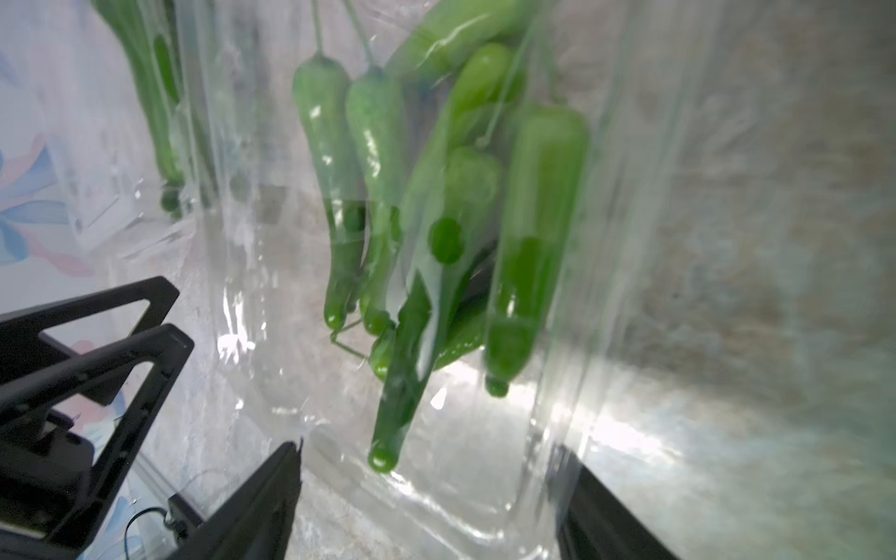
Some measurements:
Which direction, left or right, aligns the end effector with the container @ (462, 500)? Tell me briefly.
Going by the photo, right.
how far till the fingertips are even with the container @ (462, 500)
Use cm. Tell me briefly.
4.0 cm from the fingertips.
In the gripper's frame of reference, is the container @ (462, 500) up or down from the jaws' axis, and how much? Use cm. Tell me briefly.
It's 8.8 cm down.
